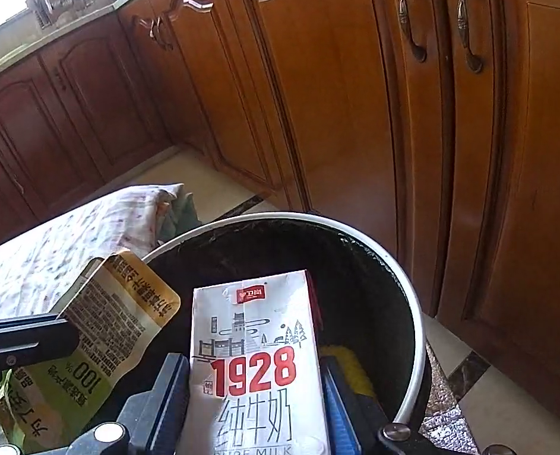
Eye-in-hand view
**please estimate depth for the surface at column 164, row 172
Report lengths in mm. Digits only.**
1478

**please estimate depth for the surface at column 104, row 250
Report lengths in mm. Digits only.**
319

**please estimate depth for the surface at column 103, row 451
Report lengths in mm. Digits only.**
62

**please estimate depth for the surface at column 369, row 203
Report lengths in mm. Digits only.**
655

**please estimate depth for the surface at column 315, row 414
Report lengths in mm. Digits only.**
95

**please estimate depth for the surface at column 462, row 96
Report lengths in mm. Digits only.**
373

